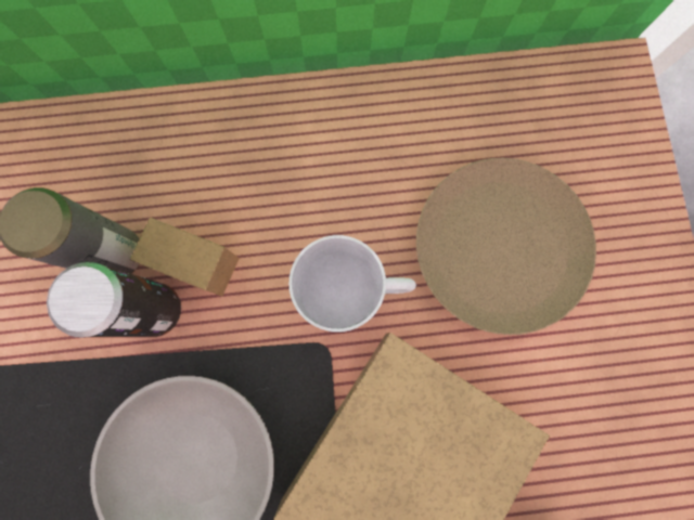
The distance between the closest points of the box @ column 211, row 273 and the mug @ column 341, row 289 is 63 mm.
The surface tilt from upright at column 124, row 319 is 0 deg.
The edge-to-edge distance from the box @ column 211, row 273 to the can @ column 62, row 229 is 16 mm.
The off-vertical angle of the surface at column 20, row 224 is 90 deg.
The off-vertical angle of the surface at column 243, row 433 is 59 deg.
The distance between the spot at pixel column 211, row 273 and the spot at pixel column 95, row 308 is 100 mm.
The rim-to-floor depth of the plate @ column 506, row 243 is 14 mm.
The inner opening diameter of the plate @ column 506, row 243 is 171 mm.
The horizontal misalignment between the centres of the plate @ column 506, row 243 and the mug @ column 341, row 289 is 167 mm.
